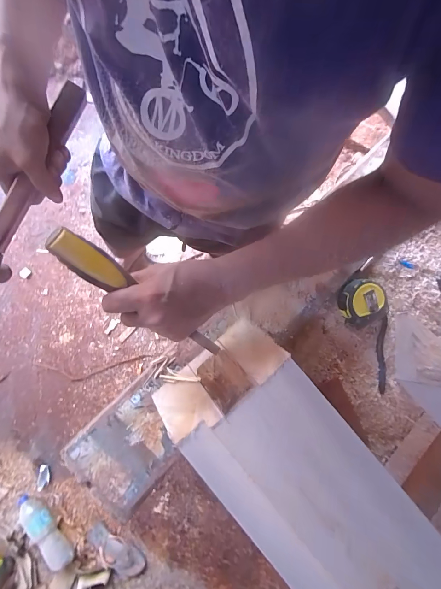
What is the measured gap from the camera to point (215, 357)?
1.344ft

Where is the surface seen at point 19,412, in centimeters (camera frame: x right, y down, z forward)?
(-79.2, 46.4, 114.9)

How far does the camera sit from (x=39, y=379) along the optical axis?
3.861ft

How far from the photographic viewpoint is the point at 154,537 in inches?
44.91

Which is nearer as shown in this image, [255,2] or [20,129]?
[255,2]

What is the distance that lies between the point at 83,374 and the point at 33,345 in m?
0.233

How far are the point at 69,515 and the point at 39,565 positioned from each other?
164mm

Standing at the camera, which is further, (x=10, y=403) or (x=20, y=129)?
(x=10, y=403)

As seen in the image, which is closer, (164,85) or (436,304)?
(164,85)

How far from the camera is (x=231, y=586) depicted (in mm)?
1152

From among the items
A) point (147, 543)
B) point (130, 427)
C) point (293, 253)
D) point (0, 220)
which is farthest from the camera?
point (147, 543)

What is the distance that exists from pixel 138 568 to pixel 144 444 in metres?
1.119

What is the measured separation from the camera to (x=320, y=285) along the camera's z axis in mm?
458

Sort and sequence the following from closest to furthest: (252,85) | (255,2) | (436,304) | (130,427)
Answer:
(255,2), (252,85), (130,427), (436,304)

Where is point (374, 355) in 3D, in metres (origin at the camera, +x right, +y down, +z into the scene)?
(0.250, 0.099, 0.474)

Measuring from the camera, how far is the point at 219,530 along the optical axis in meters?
1.165

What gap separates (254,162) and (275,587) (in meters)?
1.572

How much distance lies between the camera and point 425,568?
12.98 inches

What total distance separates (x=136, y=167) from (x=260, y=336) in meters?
0.265

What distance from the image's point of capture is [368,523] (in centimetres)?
34.1

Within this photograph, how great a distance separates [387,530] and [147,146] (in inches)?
19.75

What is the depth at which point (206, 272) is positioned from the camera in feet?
1.032

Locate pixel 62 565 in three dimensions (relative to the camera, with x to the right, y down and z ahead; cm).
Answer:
(-57.6, 98.8, 106.8)
